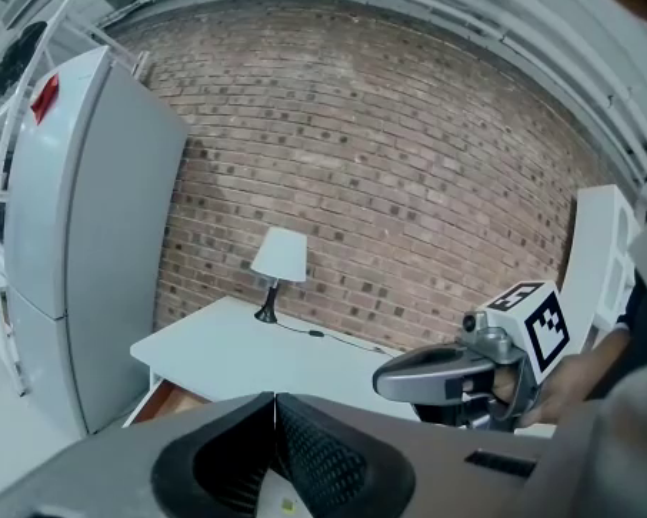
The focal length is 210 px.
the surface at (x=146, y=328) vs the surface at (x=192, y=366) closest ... the surface at (x=192, y=366)
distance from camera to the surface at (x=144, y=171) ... 63.0cm
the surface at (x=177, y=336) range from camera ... 47.9cm
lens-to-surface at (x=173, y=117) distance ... 69.1cm
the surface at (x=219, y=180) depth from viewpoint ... 91.1cm
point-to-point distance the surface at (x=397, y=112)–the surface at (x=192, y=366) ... 125.3cm
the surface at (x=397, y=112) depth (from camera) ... 92.9cm
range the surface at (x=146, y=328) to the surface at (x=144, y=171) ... 77.1cm
